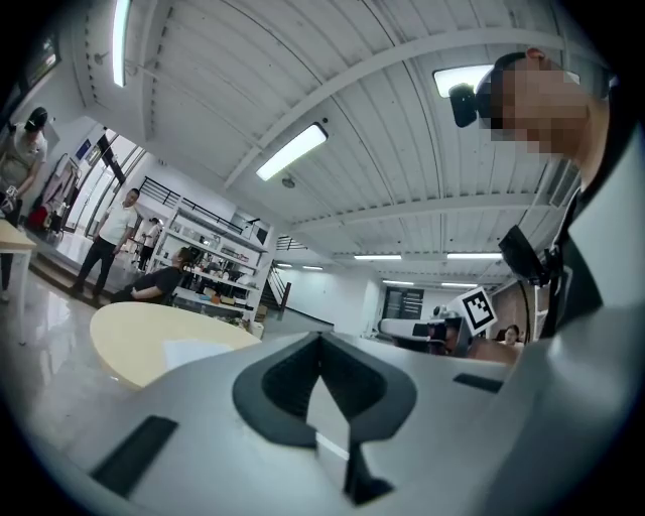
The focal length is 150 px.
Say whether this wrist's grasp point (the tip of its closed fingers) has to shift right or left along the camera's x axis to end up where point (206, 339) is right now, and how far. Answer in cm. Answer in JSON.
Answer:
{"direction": "left", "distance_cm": 65.4}

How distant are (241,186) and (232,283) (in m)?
1.981

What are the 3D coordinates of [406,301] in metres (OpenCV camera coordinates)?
(3.387, 1.728, 5.395)

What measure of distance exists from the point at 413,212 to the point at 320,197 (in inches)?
61.93

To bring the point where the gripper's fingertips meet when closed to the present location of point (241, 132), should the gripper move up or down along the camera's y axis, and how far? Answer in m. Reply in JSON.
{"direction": "up", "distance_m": 1.688}

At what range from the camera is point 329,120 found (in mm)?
1282

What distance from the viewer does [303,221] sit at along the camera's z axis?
365.5cm

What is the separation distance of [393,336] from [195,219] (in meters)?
3.115

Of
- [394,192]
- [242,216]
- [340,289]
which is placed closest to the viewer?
[394,192]

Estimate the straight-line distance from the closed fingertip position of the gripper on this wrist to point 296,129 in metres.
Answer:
2.075

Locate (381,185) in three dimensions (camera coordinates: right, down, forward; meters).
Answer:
(0.884, -1.050, 2.000)

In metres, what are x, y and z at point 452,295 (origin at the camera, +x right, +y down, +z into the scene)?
(4.925, 1.419, 4.567)

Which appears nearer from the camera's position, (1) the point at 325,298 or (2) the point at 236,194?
(2) the point at 236,194

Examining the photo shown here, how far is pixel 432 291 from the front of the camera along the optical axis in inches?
197.46

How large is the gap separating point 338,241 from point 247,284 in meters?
2.635

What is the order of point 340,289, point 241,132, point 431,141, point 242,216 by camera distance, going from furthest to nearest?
point 242,216 > point 340,289 > point 241,132 > point 431,141

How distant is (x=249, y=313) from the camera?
2819 mm

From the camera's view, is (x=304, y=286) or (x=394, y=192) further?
(x=304, y=286)

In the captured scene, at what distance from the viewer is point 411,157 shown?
1.427 metres

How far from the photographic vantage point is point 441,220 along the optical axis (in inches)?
85.64

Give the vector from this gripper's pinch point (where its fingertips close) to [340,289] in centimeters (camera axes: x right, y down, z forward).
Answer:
(69.5, 109.0, 525.3)

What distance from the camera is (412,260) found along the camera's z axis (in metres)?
3.615

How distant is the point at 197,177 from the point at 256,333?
316.5cm

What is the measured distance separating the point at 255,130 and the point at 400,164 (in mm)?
1872

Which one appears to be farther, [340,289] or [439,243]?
[340,289]

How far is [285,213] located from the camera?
11.434 ft

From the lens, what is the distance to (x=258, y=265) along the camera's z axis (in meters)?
3.282
